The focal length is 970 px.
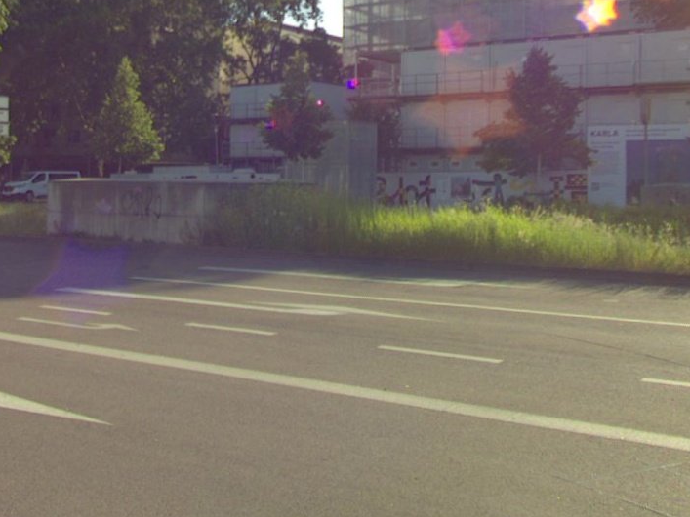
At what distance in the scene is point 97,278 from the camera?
12680 millimetres

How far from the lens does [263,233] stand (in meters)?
15.9

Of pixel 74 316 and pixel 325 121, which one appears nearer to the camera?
pixel 74 316

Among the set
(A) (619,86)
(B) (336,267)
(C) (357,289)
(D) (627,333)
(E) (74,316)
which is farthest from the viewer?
(A) (619,86)

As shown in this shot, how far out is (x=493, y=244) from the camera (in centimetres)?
1379

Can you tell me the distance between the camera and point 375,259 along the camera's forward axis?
14420 mm

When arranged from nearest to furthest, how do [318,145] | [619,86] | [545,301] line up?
[545,301] < [318,145] < [619,86]

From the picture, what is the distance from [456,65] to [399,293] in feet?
143

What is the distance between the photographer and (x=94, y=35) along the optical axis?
227 ft

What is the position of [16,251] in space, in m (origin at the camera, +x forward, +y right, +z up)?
(17.06, -5.95, 0.09)

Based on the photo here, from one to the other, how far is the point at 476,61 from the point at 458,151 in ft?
15.5

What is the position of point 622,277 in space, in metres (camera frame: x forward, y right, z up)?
(12.76, 3.29, -0.18)

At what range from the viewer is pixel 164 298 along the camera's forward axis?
36.1 feet

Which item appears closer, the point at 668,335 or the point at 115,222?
the point at 668,335

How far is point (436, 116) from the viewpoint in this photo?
5418cm

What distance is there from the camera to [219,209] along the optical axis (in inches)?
651

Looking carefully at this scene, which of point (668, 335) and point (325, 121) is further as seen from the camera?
point (325, 121)

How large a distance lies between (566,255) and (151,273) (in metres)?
5.50

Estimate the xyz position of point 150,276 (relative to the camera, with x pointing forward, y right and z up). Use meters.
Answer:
(13.14, -2.65, -0.25)

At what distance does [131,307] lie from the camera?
10201 millimetres

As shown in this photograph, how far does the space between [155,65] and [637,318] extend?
70.9 metres

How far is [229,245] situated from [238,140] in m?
58.0

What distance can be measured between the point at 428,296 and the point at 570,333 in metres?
2.72
